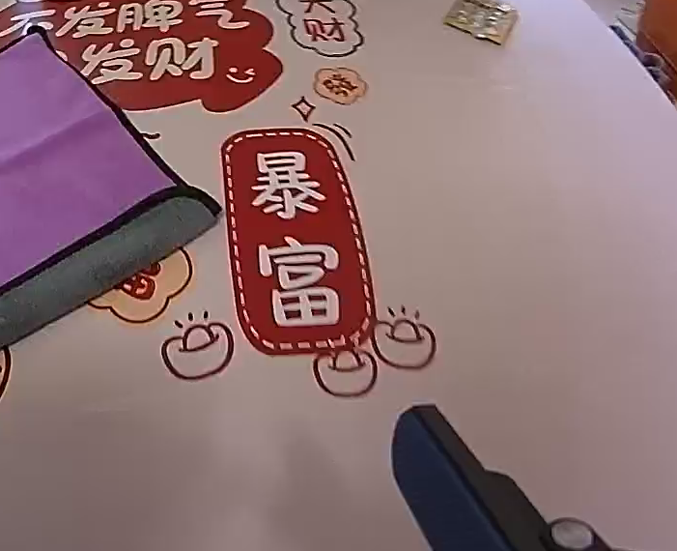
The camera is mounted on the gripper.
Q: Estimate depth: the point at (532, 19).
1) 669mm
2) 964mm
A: 1
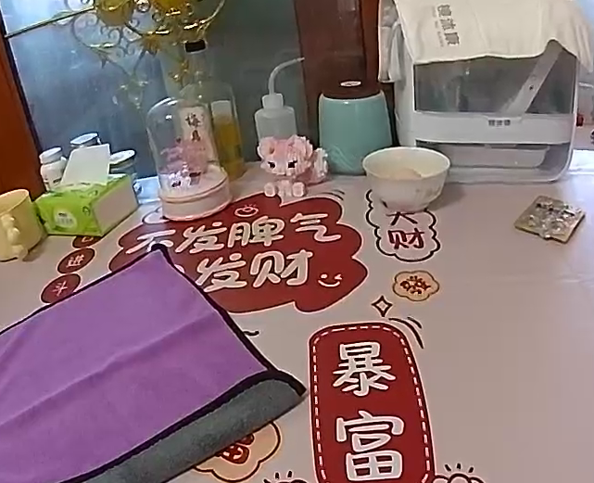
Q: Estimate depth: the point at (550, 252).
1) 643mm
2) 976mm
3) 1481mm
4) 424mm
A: 1
